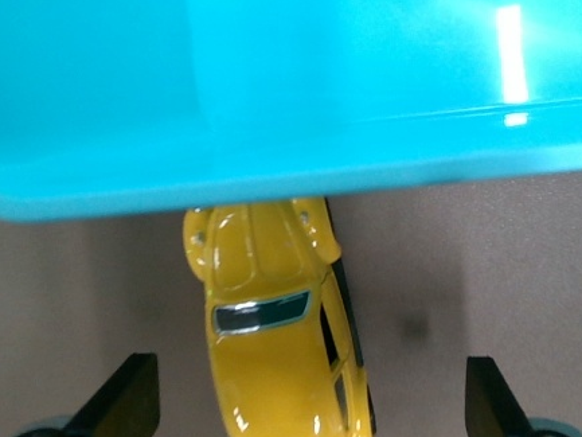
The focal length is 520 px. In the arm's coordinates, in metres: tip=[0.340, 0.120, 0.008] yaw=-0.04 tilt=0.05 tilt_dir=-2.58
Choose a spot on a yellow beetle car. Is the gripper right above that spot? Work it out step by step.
Yellow beetle car: pixel (284, 359)
Going straight down, the gripper lands at: (314, 366)
Offset right in the image ≈ -0.006 m
Offset up in the image ≈ 0.013 m
Image right, in the arm's axes = (cos(yaw), sin(yaw)) = (cos(-0.04), sin(-0.04)) = (0.999, -0.040)
Image up, in the arm's axes = (-sin(yaw), cos(yaw)) = (0.040, 0.999)
Move = offset right · image right + offset up · image up = -0.006 · (0.999, -0.040) + 0.013 · (0.040, 0.999) = (-0.005, 0.013) m
Goal = tip + move = (0.340, 0.120) + (-0.005, 0.013) = (0.335, 0.133) m
Distance to move = √((-0.005)² + 0.013²) = 0.014 m
Lined up (within 0.02 m)? 0.014 < 0.02, so yes
